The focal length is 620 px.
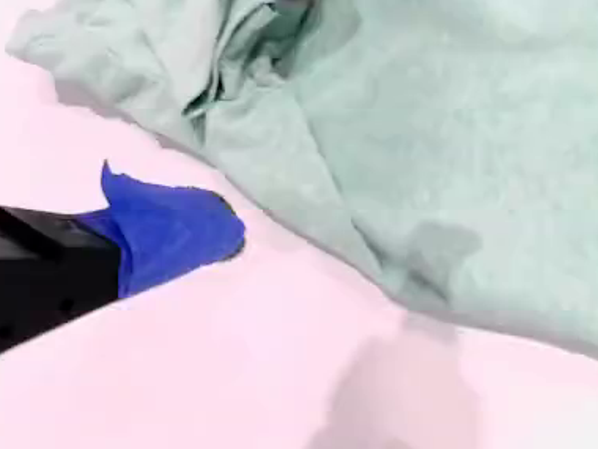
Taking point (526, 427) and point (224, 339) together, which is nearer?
point (526, 427)

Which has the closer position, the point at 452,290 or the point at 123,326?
the point at 452,290

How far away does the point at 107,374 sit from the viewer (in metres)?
0.224

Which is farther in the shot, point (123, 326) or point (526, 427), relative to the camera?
point (123, 326)

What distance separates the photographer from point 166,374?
0.208 metres

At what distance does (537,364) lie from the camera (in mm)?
144

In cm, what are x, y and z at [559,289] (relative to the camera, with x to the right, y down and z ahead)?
(5.8, 1.5, 14.1)

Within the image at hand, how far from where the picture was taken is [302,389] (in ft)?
0.579

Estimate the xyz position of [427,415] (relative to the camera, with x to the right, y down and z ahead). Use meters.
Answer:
(0.032, 0.048, 0.155)

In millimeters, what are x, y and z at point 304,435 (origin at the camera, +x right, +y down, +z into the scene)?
(2, 60, 173)

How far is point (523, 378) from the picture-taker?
0.145 m

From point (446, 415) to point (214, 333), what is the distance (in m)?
0.080

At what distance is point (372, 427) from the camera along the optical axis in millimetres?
162

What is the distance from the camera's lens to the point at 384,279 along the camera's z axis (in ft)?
0.540

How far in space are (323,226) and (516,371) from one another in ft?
0.202

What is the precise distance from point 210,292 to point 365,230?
6.4 cm

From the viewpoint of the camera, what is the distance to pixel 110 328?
22.8 centimetres

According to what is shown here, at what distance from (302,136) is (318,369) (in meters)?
0.066

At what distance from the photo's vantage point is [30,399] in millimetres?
245

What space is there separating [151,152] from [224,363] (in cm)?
8.3
